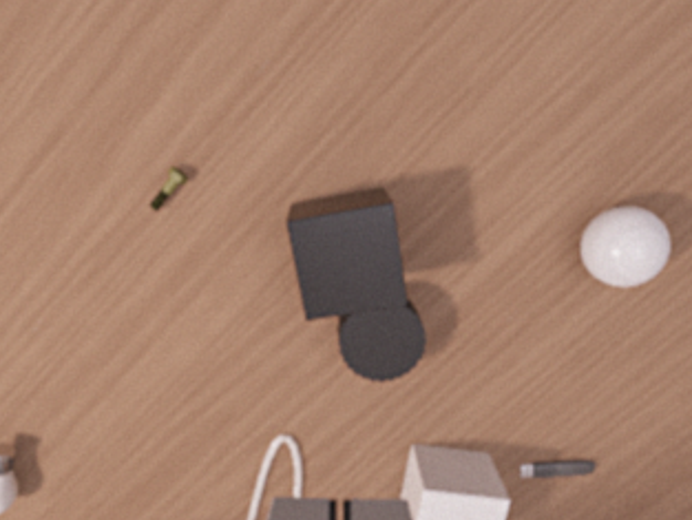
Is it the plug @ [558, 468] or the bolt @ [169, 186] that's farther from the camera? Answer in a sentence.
Of the two, the plug @ [558, 468] and the bolt @ [169, 186], the farther is the plug.
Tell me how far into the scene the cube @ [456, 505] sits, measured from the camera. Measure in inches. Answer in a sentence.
The cube @ [456, 505] lies at roughly 12.5 inches from the camera.
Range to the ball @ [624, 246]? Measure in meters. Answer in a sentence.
The ball @ [624, 246] lies at roughly 0.294 meters from the camera.
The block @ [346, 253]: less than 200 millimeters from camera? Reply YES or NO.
NO
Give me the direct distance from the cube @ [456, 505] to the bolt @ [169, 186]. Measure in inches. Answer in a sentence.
The cube @ [456, 505] and the bolt @ [169, 186] are 8.8 inches apart.
